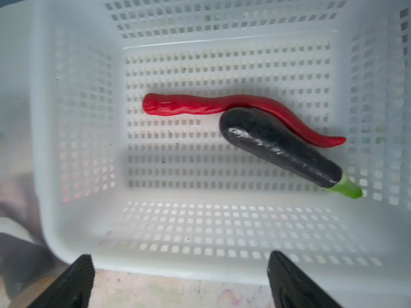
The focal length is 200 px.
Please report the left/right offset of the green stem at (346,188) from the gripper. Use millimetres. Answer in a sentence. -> The left/right gap between the gripper fingers and the green stem at (346,188) measures 179 mm to the right.
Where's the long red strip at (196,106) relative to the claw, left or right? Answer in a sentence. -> To center on the long red strip at (196,106), the arm must translate right.
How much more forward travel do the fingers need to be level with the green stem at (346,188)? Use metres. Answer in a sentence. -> Counting only the direction the gripper points, the green stem at (346,188) is ahead of the jaw tips by 0.11 m.
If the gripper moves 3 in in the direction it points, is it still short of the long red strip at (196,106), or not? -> yes
